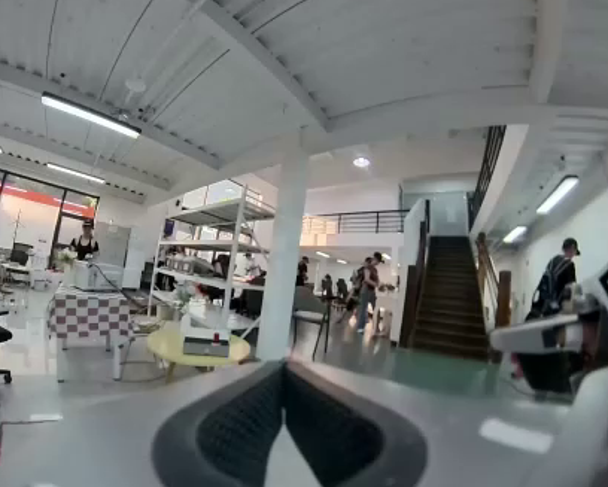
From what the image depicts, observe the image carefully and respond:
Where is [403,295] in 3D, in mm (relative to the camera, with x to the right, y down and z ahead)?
(1548, 798, 3350)

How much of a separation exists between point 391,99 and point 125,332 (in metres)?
3.26

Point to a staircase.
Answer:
(446, 294)

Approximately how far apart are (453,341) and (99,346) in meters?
5.00

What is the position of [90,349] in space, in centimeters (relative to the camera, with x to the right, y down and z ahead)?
(-237.4, 119.8, 172.3)

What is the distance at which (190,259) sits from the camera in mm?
2650

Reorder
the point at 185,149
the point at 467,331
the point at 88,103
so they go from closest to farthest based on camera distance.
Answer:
the point at 88,103 < the point at 185,149 < the point at 467,331

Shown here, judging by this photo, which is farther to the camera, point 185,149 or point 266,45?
point 185,149

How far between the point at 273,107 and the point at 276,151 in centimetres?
55.5

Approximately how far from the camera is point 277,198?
8.042ft

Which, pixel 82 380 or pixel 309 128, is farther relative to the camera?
pixel 309 128

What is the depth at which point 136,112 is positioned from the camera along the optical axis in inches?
83.85

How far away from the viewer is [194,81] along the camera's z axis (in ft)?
5.85

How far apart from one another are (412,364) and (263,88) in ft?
11.65

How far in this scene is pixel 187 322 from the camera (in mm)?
1249

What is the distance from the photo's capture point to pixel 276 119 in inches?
95.27

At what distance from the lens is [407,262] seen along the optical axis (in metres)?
3.41

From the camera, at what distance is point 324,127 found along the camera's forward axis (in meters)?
2.20
